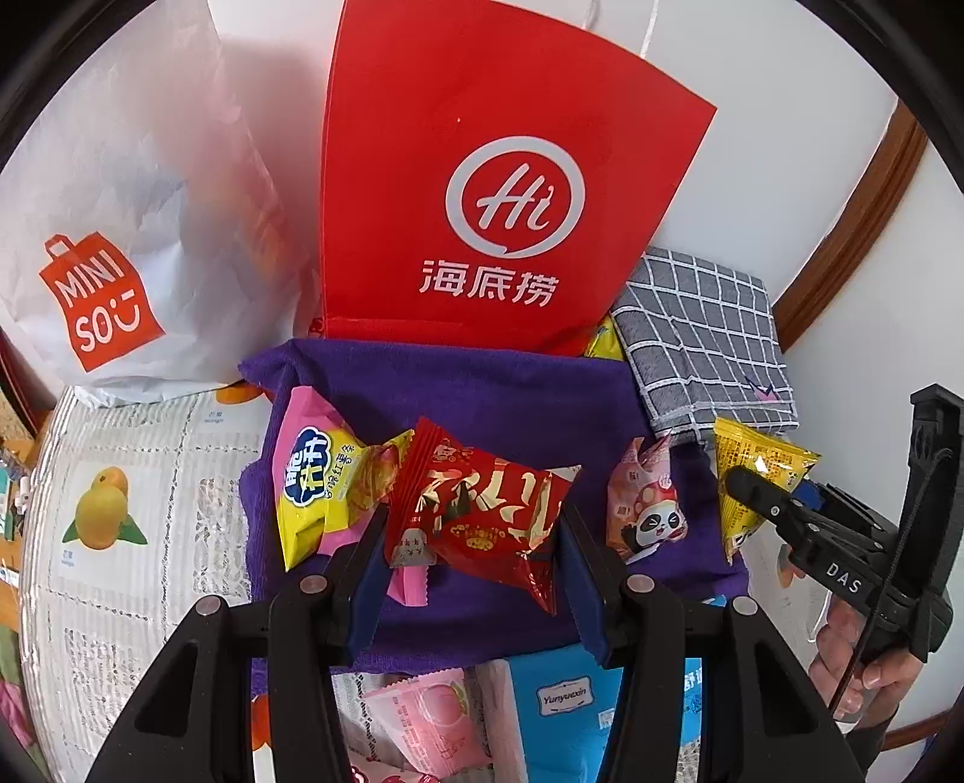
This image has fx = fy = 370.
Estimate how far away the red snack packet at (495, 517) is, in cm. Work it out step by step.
Real size ~ 4.9 cm
Endpoints: (394, 488), (551, 534)
Size in the image = sqrt((551 - 394)**2 + (534 - 488)**2) = 164 px
Distance = focal length * real size / size in the image = 370 * 4.9 / 164 = 11.1 cm
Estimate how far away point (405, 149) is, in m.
0.15
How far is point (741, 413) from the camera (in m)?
0.31
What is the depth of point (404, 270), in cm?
22.2
